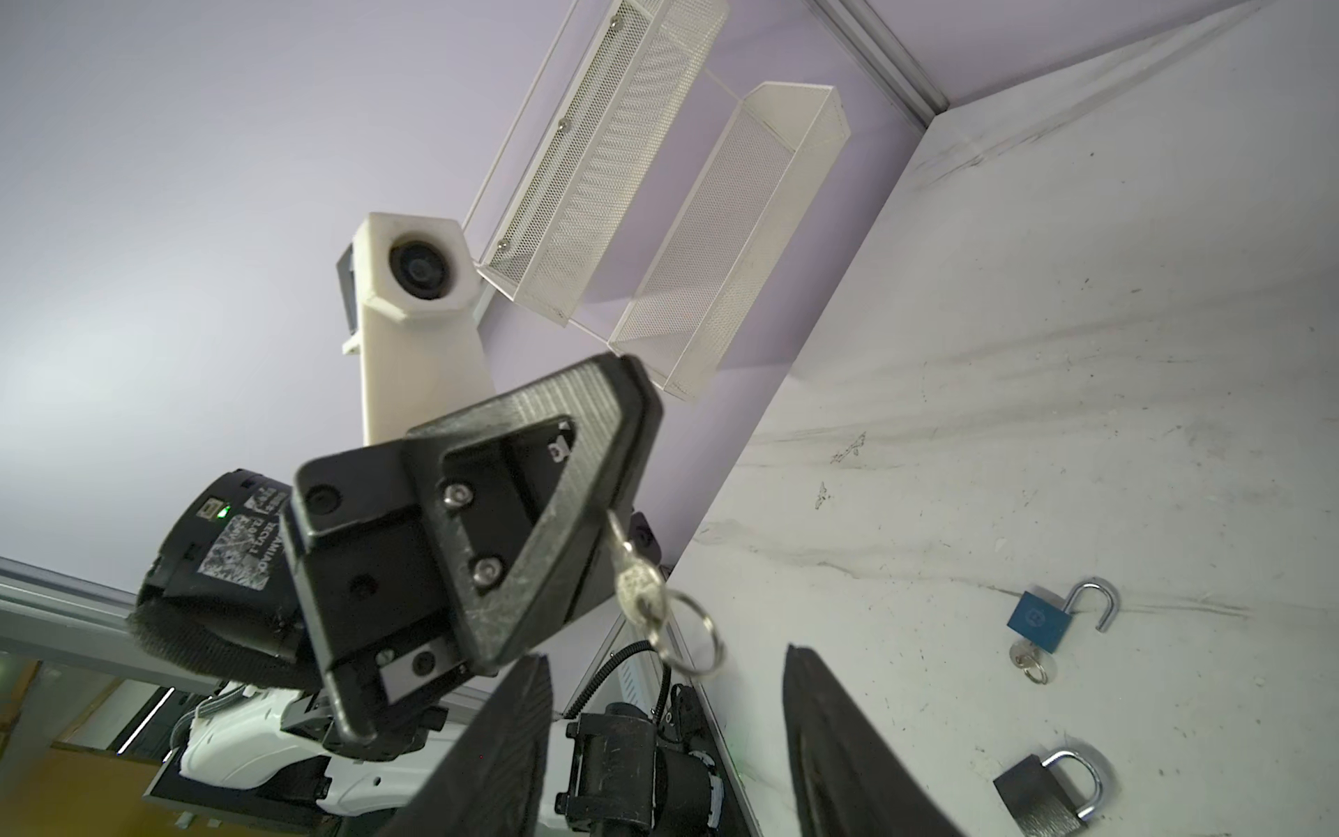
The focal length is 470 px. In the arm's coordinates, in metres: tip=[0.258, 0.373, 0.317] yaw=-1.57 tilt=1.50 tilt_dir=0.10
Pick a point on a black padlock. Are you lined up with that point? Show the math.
Black padlock: pixel (1039, 803)
Spot straight below the gripper: below the image
Offset right in the image ≈ -0.054 m
Offset up in the image ≈ 0.044 m
Image right, in the arm's axes = (cos(yaw), sin(yaw)) = (cos(-1.57), sin(-1.57)) = (0.001, -1.000)
Image up, in the arm's axes = (-sin(yaw), cos(yaw)) = (1.000, 0.001)
Move = offset right × image right + offset up × image up = -0.054 × (0.001, -1.000) + 0.044 × (1.000, 0.001) = (0.044, 0.054) m
New position = tip + move = (0.258, 0.373) + (0.044, 0.054) = (0.302, 0.427) m
Distance to move = √(0.044² + 0.054²) = 0.070 m
Lined up (within 0.02 m)? 0.070 ≥ 0.02, so no
